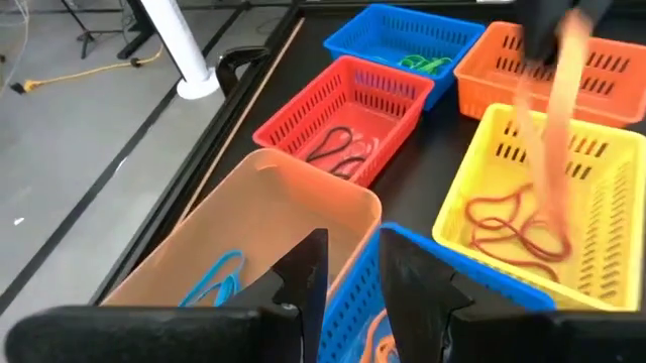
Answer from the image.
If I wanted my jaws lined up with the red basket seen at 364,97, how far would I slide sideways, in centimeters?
3.4 centimeters right, roughly.
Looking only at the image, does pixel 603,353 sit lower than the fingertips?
Yep.
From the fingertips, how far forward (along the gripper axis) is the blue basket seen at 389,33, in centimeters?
About 38.9 centimeters.
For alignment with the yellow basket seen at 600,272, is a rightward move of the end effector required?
Yep.
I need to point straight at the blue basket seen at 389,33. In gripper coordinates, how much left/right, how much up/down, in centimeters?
Go 7.4 centimeters right and 9.8 centimeters up.
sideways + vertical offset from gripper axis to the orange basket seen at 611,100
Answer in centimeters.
Shift 28.3 centimeters right and 2.4 centimeters up.
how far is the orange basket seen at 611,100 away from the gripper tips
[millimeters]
Something like 377 millimeters.
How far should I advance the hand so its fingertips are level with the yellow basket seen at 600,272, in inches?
Around 3.3 inches forward.
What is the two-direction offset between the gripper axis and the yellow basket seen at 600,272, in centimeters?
Go 16.9 centimeters right and 7.1 centimeters down.
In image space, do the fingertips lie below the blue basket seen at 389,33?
Yep.
